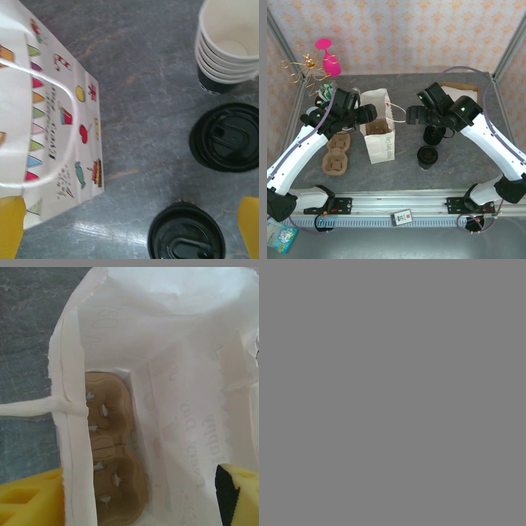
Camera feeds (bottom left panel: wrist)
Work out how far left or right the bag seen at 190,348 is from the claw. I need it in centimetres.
3.6 to the right
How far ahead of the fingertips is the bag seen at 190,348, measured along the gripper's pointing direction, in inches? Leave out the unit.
4.3
